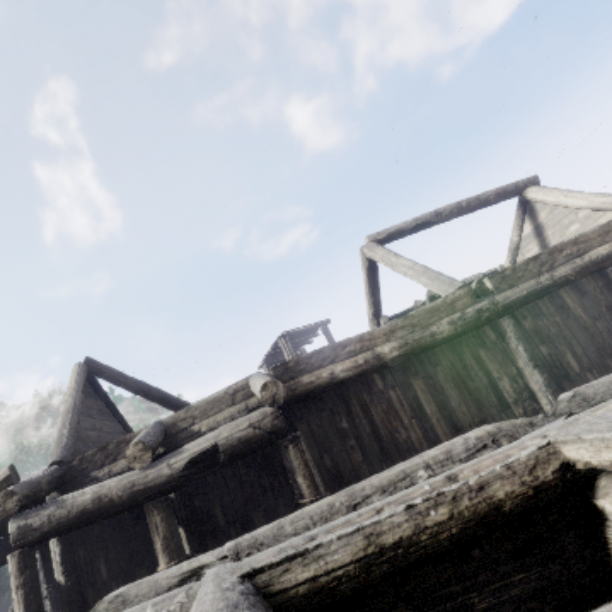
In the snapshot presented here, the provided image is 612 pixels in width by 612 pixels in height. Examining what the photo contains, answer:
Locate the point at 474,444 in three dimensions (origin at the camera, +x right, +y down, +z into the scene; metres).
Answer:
(1.45, 1.25, 5.03)

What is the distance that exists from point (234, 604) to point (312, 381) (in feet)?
28.4

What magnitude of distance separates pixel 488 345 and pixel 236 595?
979 centimetres

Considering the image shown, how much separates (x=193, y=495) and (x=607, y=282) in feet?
29.5

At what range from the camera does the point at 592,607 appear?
2.67 m

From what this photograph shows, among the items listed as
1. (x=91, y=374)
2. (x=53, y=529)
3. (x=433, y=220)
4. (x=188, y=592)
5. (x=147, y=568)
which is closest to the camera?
(x=188, y=592)

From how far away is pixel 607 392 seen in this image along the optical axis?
527cm

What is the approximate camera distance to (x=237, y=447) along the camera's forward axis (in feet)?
26.4

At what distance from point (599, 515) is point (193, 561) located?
3200 millimetres

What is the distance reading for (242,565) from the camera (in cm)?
262

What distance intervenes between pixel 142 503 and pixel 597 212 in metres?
12.7

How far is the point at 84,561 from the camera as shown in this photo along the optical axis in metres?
9.47

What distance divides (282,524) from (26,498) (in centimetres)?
551

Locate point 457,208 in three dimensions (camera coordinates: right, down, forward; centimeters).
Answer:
(425, -273, 1694)

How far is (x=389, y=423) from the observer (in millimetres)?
10583

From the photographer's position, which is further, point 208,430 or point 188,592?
point 208,430

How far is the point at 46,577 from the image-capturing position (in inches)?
522

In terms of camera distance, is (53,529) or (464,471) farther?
(53,529)

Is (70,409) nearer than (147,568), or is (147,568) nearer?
(147,568)

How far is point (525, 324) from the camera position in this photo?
1134 centimetres

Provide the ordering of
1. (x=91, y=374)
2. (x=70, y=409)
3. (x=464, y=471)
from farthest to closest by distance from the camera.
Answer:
1. (x=91, y=374)
2. (x=70, y=409)
3. (x=464, y=471)

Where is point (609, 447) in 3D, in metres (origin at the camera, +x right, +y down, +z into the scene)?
(1.26, 0.62, 2.51)

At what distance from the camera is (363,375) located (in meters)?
10.8
